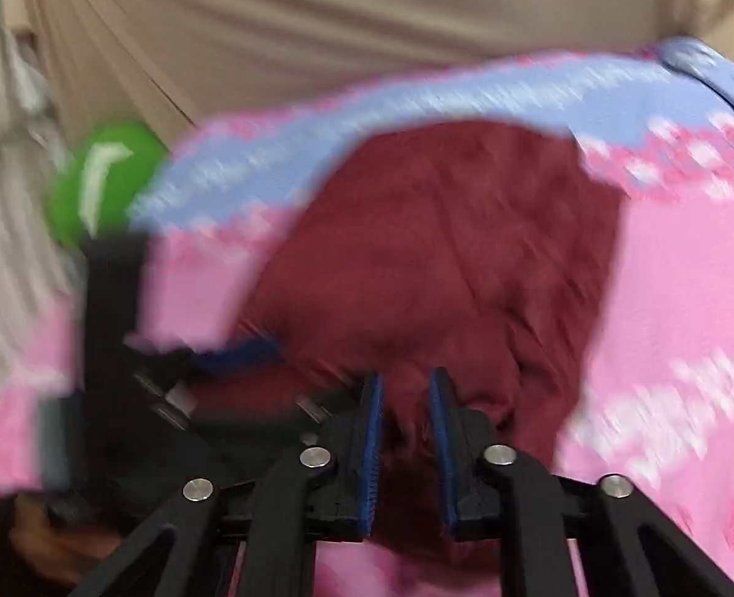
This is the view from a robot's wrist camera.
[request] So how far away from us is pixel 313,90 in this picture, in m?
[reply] 0.641 m.
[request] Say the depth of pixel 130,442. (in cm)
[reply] 11.7 cm.
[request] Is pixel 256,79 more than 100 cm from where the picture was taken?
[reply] No.
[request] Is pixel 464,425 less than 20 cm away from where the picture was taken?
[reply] Yes.
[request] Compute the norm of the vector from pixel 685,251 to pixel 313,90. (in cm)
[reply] 65.3 cm.
